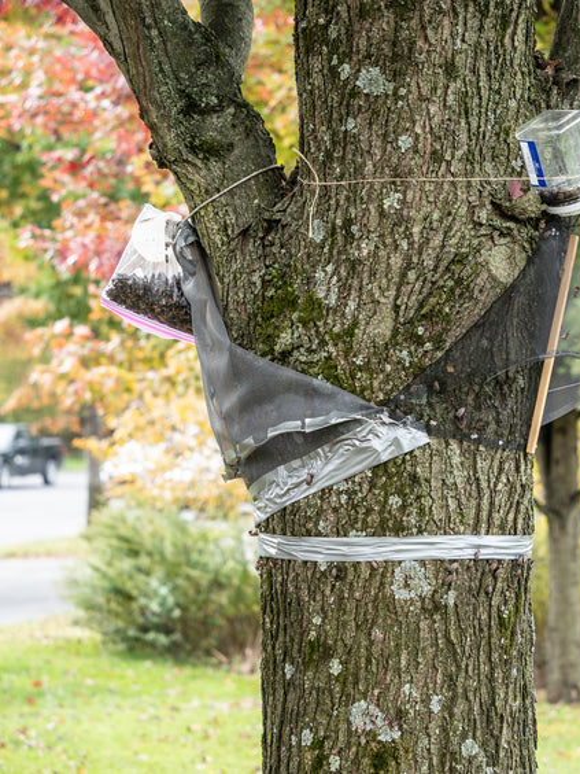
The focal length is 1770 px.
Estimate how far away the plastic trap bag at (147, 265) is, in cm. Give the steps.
Endpoints: (148, 204), (148, 332)
Actual size ≈ 36.1 cm
Size in pixels = 332 − 204 = 128 px
Distance = focal length × actual size ÷ size in pixels = 1770 × 36.1 ÷ 128 = 499.2 cm
